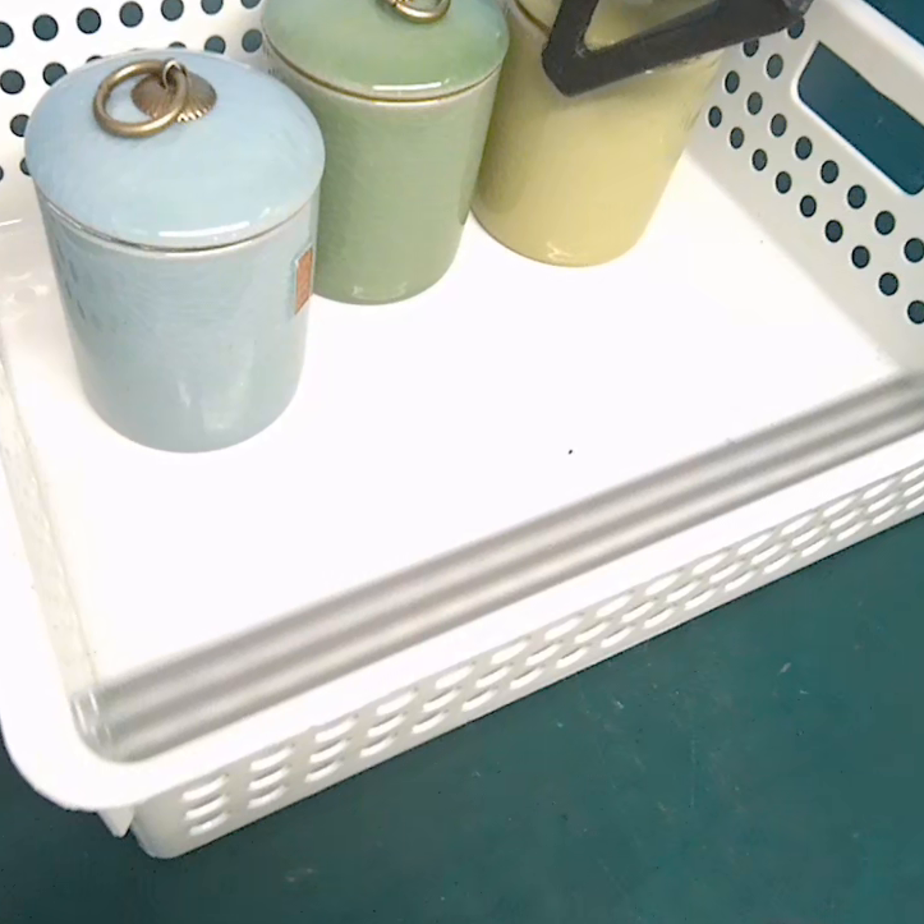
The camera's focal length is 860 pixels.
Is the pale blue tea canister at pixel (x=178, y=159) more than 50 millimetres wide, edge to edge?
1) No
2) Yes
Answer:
2
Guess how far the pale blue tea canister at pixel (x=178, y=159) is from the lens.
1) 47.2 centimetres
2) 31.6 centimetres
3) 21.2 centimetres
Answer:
3
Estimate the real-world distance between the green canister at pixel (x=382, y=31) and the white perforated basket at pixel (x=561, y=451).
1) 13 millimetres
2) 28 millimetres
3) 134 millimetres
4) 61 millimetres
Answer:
3
